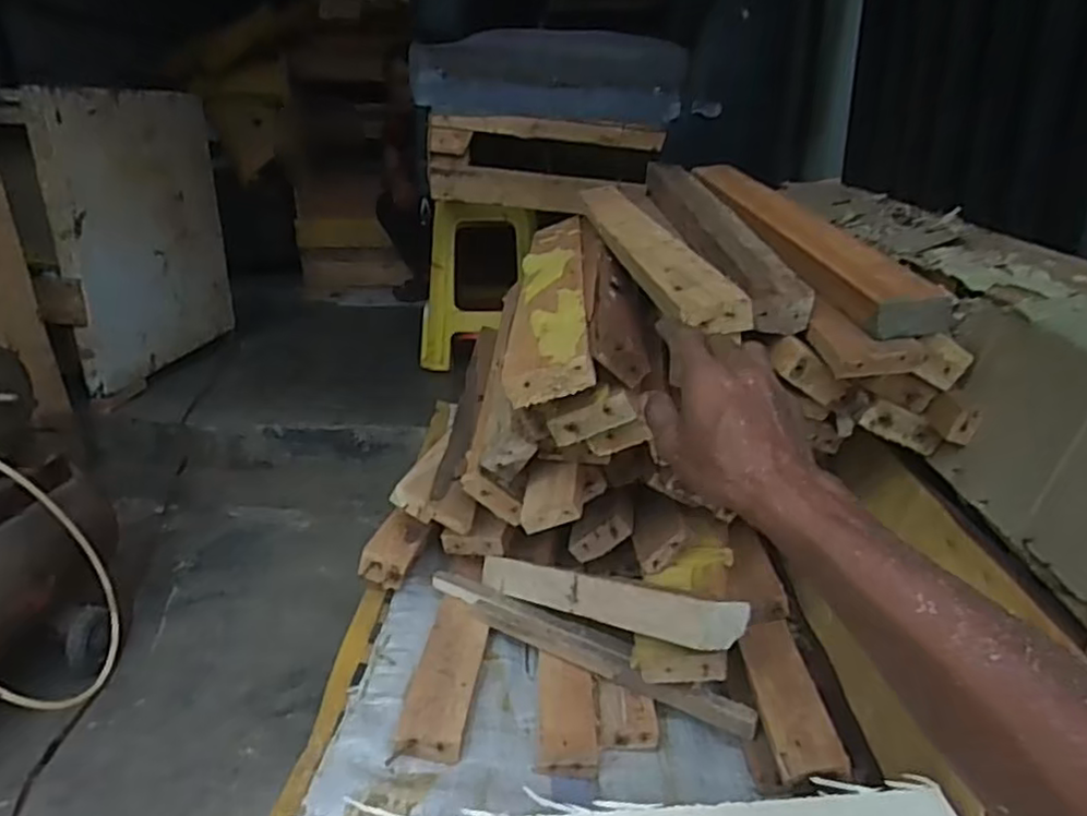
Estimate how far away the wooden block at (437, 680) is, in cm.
75.9
